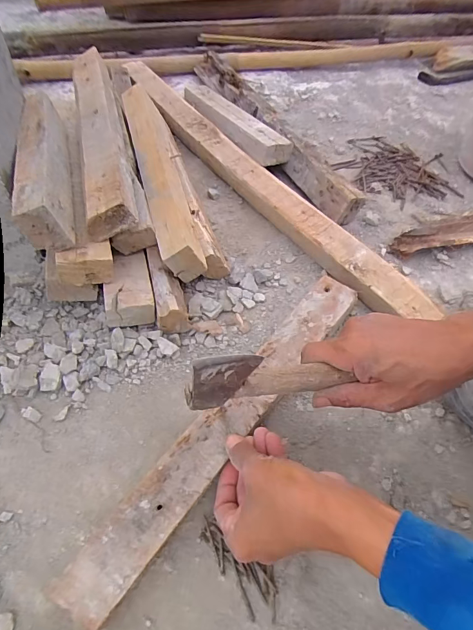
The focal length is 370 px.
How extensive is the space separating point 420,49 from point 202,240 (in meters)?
0.927

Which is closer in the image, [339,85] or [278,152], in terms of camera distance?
[278,152]

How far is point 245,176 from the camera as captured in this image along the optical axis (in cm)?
60.6

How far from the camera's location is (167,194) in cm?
46.4

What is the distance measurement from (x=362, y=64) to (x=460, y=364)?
94.4 cm

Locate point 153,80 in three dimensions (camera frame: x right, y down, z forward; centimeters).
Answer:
(-16.9, -48.0, 76.4)

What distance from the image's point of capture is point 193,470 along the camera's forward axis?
348 millimetres

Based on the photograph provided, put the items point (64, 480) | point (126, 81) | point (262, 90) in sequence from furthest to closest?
point (262, 90)
point (126, 81)
point (64, 480)

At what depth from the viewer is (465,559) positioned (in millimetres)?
215

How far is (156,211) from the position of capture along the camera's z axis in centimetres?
46.6

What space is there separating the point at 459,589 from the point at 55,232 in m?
0.425

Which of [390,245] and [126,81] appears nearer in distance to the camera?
[390,245]

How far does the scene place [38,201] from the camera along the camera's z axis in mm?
359

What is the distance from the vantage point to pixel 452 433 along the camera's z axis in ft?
1.363

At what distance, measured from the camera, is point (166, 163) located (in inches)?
20.48

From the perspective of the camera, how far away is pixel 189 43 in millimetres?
927

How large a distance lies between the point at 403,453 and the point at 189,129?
61.9cm

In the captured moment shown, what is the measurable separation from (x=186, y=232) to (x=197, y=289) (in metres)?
0.087

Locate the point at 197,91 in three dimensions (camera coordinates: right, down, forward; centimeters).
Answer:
(-8.1, -46.3, 77.5)

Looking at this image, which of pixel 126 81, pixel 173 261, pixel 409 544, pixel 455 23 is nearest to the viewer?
pixel 409 544

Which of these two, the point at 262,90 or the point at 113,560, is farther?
the point at 262,90

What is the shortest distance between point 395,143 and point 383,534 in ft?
2.431

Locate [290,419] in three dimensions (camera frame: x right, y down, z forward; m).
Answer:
(0.060, 0.115, 0.414)
